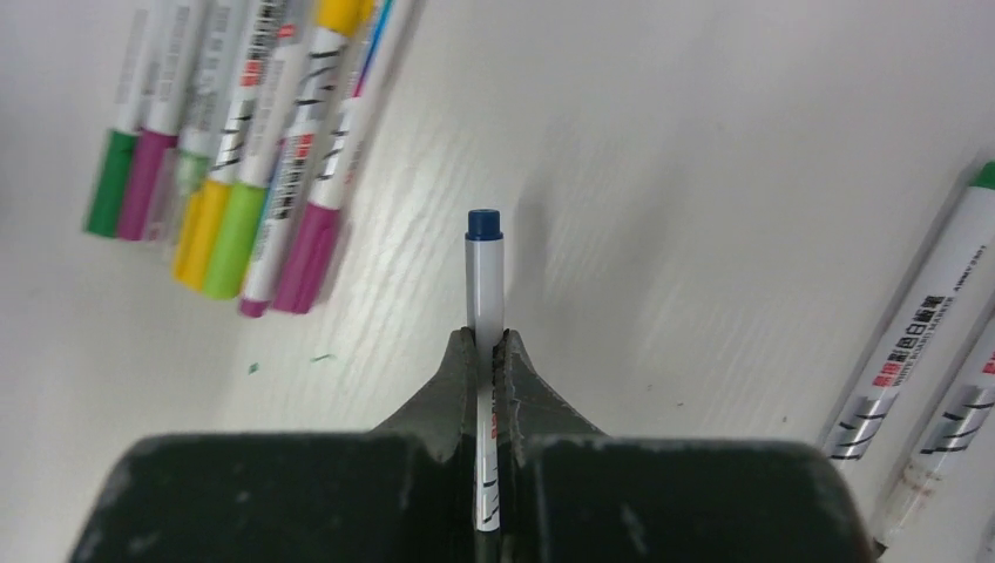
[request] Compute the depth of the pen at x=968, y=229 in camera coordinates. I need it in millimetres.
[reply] About 137 millimetres.
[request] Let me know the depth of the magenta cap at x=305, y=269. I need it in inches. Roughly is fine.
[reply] About 7 inches.
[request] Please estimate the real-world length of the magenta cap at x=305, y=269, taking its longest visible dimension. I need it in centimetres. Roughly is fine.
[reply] About 4 centimetres.
